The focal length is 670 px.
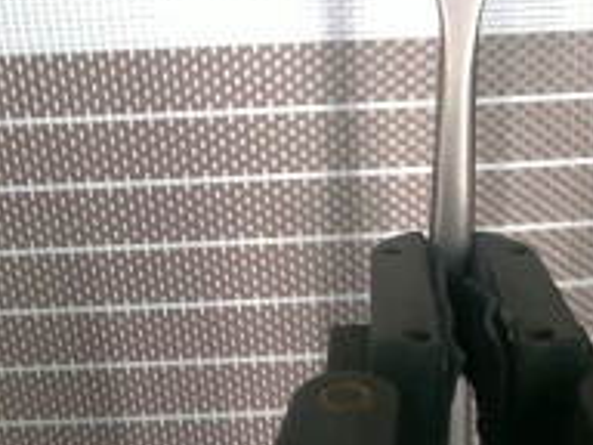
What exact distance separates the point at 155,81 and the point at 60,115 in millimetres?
20

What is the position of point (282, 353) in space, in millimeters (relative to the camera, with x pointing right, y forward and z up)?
(-3, 147, -29)

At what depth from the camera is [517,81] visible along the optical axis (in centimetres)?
12.7

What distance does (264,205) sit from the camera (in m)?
0.14

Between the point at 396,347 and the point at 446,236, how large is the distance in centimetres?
3.3

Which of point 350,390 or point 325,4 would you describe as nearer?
point 350,390

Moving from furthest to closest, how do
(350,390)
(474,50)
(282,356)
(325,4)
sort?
(282,356) → (325,4) → (474,50) → (350,390)

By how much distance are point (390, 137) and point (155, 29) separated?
1.90 inches

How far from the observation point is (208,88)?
13.3 cm

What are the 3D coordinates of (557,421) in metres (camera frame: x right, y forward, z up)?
(0.030, 0.073, -0.023)

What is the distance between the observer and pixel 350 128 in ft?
0.43

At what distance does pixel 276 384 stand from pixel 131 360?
0.104 ft

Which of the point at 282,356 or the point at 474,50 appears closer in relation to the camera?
the point at 474,50

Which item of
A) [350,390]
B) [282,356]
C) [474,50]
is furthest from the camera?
[282,356]

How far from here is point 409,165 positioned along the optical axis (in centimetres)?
13.3

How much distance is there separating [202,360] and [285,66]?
65 millimetres

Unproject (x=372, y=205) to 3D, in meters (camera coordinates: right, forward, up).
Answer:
(0.016, 0.136, 0.003)

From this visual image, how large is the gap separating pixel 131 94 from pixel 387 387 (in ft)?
0.28

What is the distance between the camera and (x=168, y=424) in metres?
0.15

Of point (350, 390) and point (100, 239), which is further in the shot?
point (100, 239)

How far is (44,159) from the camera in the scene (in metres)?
0.14

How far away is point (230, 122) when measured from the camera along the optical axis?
0.439 ft

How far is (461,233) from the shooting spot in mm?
103
